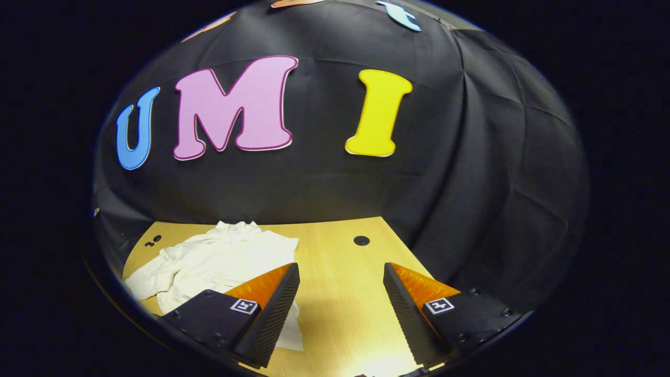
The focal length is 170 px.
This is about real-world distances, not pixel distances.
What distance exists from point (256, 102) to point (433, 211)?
776 millimetres

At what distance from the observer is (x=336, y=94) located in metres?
0.379

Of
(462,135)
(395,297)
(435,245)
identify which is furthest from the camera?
(435,245)

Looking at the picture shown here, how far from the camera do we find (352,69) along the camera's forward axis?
34.4cm

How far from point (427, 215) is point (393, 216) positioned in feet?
0.519

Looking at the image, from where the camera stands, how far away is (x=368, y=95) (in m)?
0.395

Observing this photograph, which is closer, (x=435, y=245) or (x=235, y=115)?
(x=235, y=115)

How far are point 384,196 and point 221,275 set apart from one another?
623mm

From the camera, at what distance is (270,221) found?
592 mm

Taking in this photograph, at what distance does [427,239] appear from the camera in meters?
0.648

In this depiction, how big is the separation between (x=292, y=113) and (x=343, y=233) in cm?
46.8

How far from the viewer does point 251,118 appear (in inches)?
13.82

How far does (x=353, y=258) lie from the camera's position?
0.465 meters

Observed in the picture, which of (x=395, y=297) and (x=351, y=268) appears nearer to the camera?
(x=395, y=297)

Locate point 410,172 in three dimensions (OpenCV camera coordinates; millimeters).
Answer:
(278, -87, 585)

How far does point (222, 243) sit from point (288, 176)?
334 millimetres

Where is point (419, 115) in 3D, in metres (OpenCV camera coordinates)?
(0.285, -0.300, 0.467)

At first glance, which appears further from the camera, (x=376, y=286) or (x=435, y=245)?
(x=435, y=245)

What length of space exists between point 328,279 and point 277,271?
0.320 metres

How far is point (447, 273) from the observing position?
57.7 centimetres

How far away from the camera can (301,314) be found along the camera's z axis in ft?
0.907

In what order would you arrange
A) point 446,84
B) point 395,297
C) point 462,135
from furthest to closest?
point 462,135 > point 446,84 > point 395,297

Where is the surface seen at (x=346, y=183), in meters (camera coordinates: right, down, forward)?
(0.033, -0.035, 0.553)
